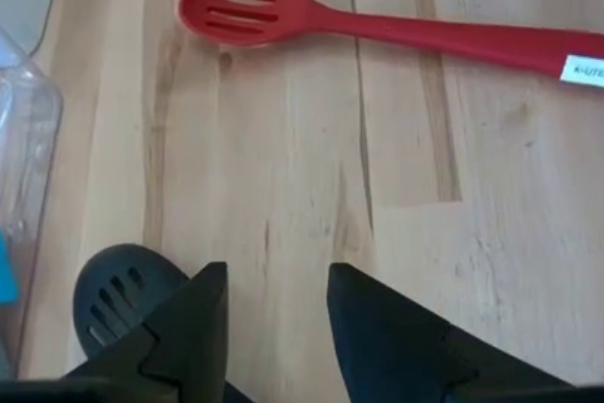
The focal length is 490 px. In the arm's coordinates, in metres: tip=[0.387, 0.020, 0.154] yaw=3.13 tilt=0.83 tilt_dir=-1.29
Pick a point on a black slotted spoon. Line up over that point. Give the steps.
Black slotted spoon: pixel (120, 297)
Where the gripper would land: (346, 358)
Gap right in the image ≈ -0.111 m
Gap up in the image ≈ 0.033 m
Image right, in the arm's axes = (cos(yaw), sin(yaw)) = (cos(3.13), sin(3.13)) = (-1.000, 0.012)
Image up, in the arm's axes = (-sin(yaw), cos(yaw)) = (-0.012, -1.000)
Move = gap right × image right + gap up × image up = -0.111 × (-1.000, 0.012) + 0.033 × (-0.012, -1.000) = (0.111, -0.034) m
New position = tip + move = (0.387, 0.020) + (0.111, -0.034) = (0.498, -0.014) m
Distance to move = √(0.111² + (-0.034)²) = 0.116 m
Lined up before moving (within 0.02 m)? 0.116 ≥ 0.02, so no
